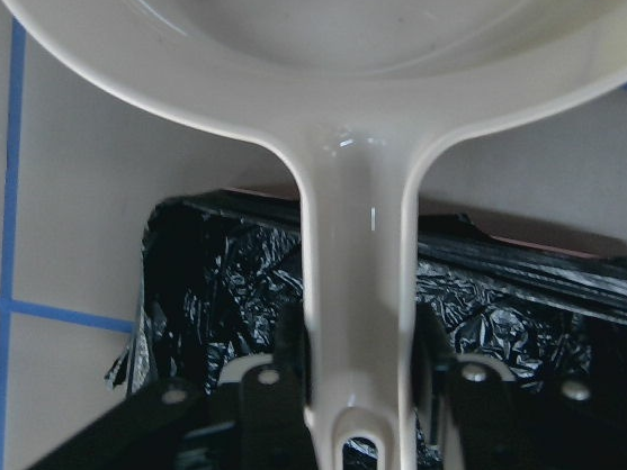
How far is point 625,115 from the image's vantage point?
0.347m

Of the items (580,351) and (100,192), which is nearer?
(580,351)

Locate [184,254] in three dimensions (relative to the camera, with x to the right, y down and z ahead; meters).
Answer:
(-0.083, 0.013, 0.341)

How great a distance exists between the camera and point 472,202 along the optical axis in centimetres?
36.5

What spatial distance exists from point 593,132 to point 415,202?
0.882ft

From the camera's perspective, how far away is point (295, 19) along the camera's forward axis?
7.14 inches

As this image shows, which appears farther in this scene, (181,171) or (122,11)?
(181,171)

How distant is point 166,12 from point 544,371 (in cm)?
30.2

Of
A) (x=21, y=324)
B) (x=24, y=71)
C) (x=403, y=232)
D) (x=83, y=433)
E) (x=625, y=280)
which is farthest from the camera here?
(x=21, y=324)

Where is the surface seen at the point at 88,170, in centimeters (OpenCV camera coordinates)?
(-16.0, -4.6, 37.5)

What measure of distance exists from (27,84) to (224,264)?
0.190 metres

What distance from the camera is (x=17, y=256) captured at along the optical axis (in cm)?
39.2

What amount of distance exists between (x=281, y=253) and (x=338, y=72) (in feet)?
0.544

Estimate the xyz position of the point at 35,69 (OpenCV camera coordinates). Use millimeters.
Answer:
(-192, -115, 361)

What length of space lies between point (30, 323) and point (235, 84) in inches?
12.68

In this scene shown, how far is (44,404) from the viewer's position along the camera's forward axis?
41.7 centimetres

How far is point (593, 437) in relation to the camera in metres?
0.098

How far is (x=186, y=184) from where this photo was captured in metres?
0.373

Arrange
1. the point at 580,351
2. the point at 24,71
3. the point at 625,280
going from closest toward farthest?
the point at 625,280, the point at 580,351, the point at 24,71

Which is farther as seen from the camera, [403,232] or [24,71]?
[24,71]

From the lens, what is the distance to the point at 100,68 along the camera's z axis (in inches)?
5.63

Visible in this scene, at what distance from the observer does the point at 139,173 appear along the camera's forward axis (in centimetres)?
37.3

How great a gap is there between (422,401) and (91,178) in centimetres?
31.7
